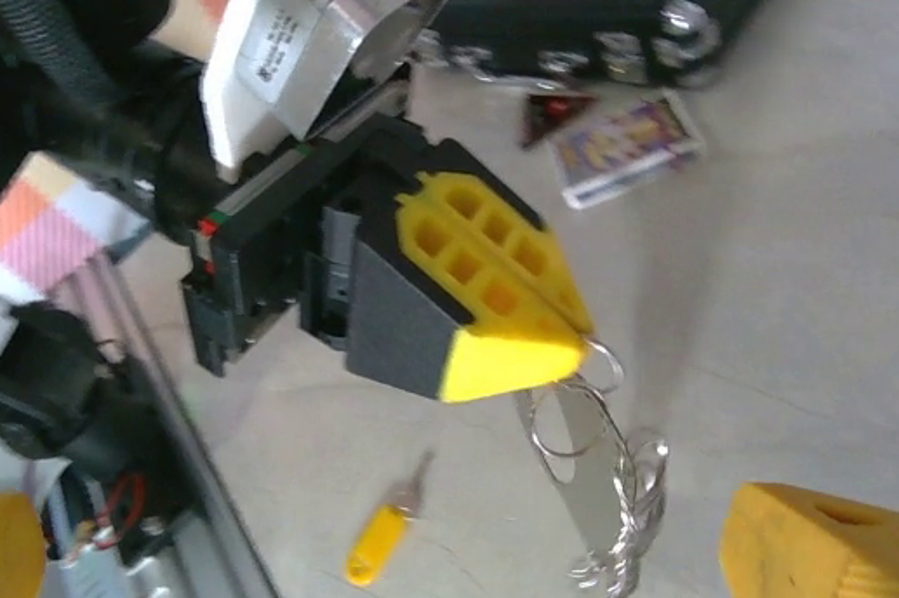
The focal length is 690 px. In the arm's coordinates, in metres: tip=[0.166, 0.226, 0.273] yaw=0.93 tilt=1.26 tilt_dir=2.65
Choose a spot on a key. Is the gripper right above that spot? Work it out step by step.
Key: at (381, 539)
Where the gripper would land: below the image
Error right in the image: about -0.128 m
Error up in the image: about 0.119 m
Image right, in the arm's axes = (cos(yaw), sin(yaw)) = (cos(0.93), sin(0.93)) = (0.598, 0.802)
Image up, in the arm's axes = (-sin(yaw), cos(yaw)) = (-0.802, 0.598)
Move = error right * image right + error up * image up = -0.128 * (0.598, 0.802) + 0.119 * (-0.802, 0.598) = (-0.172, -0.031) m
Goal = tip + move = (0.166, 0.226) + (-0.172, -0.031) = (-0.006, 0.195) m
Distance to move = sqrt((-0.172)^2 + (-0.031)^2) = 0.175 m
Lined up (within 0.02 m)? 0.175 >= 0.02, so no
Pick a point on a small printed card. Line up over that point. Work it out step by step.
Small printed card: at (625, 139)
Where the gripper would land: below the image
Error right in the image: about 0.072 m
Error up in the image: about 0.340 m
Image right, in the arm's axes = (cos(yaw), sin(yaw)) = (cos(0.93), sin(0.93)) = (0.598, 0.802)
Image up, in the arm's axes = (-sin(yaw), cos(yaw)) = (-0.802, 0.598)
Move = error right * image right + error up * image up = 0.072 * (0.598, 0.802) + 0.340 * (-0.802, 0.598) = (-0.230, 0.261) m
Goal = tip + move = (0.166, 0.226) + (-0.230, 0.261) = (-0.064, 0.487) m
Distance to move = sqrt((-0.230)^2 + 0.261^2) = 0.348 m
Lined up before the move (within 0.02 m)? 0.348 >= 0.02, so no
